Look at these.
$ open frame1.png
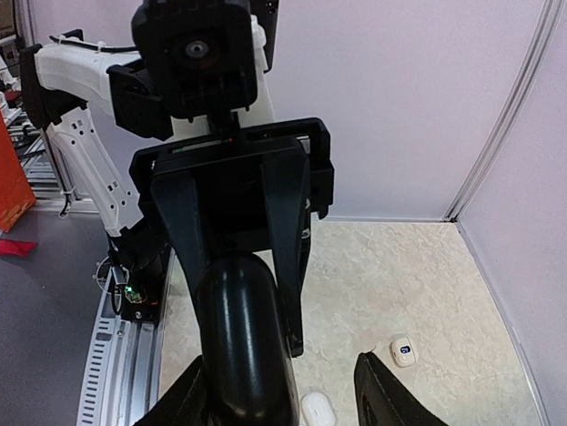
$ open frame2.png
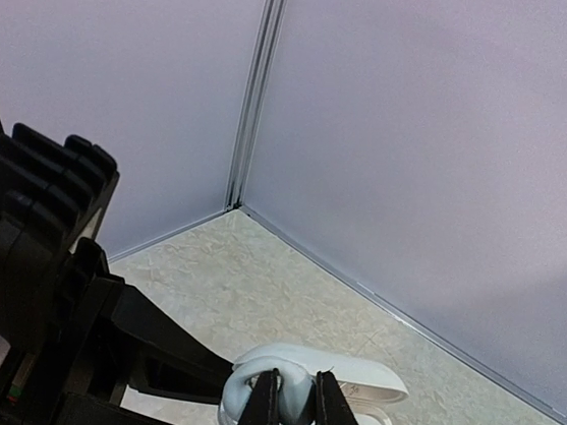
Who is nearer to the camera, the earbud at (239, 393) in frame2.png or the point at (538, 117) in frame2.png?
The earbud at (239, 393) in frame2.png is closest.

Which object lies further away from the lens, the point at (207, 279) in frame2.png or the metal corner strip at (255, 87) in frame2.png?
The metal corner strip at (255, 87) in frame2.png sits farther back.

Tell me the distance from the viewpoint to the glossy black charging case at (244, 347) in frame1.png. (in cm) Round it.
It's 8 cm away.

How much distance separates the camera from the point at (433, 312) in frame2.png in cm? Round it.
I'd estimate 62 cm.

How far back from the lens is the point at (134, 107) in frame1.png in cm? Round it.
Approximately 22 cm.

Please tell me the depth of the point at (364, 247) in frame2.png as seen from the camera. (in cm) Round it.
The point at (364, 247) in frame2.png sits about 68 cm away.

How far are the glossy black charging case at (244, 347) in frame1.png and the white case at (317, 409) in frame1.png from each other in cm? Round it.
My estimate is 40 cm.

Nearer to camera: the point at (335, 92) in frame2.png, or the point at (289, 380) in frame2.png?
The point at (289, 380) in frame2.png, it seems.

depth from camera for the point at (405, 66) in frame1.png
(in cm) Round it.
Estimated at 51 cm.

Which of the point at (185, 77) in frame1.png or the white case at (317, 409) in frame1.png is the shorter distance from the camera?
The point at (185, 77) in frame1.png is nearer.

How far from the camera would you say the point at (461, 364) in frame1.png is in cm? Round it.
48 cm, roughly.

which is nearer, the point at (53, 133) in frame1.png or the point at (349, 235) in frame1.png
the point at (53, 133) in frame1.png

